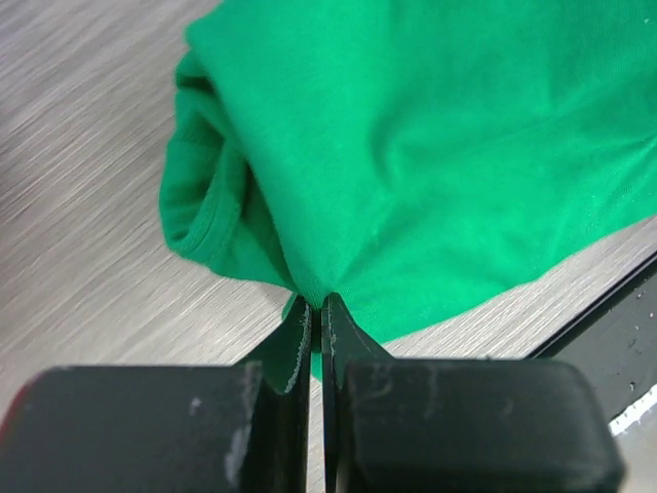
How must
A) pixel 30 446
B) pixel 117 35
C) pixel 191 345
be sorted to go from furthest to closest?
pixel 191 345 → pixel 117 35 → pixel 30 446

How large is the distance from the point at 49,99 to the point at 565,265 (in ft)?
1.314

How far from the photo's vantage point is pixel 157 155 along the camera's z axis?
0.259 m

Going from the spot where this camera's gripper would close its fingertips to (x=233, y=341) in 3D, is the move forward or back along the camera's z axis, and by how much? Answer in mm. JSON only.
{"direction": "forward", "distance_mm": 148}

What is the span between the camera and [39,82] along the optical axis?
0.237 metres

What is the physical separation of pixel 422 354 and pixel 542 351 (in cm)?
11.9

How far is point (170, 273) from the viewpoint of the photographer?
0.277 m

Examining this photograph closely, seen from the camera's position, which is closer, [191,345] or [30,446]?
[30,446]

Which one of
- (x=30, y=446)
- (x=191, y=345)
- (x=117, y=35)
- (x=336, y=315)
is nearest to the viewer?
(x=30, y=446)

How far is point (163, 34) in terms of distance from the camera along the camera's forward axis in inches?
9.64

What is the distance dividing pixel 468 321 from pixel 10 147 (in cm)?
34.6

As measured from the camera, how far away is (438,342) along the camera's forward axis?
335 mm

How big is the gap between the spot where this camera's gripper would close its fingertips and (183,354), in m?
0.185

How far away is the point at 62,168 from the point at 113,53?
7.7cm

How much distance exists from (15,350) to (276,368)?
0.910ft

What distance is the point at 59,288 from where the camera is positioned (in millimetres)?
264

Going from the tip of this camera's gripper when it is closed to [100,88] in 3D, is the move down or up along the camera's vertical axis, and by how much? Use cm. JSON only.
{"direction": "up", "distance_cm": 11.6}

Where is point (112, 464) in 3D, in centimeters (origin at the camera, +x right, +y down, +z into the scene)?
(-1.6, 1.6, 2.9)

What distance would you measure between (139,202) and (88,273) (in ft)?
0.192

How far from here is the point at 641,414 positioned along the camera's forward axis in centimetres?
40.5

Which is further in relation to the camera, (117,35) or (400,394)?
(117,35)

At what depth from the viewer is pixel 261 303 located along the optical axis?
0.295 m

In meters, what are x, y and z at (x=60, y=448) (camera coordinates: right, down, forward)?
(-0.020, 0.014, 0.029)

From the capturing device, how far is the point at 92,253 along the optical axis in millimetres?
263

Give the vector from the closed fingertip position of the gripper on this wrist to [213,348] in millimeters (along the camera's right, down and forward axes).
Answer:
(-82, 55, 146)

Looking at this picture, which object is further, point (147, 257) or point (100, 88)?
point (147, 257)

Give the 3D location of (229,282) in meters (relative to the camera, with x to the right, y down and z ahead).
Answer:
(-0.071, 0.024, 0.287)
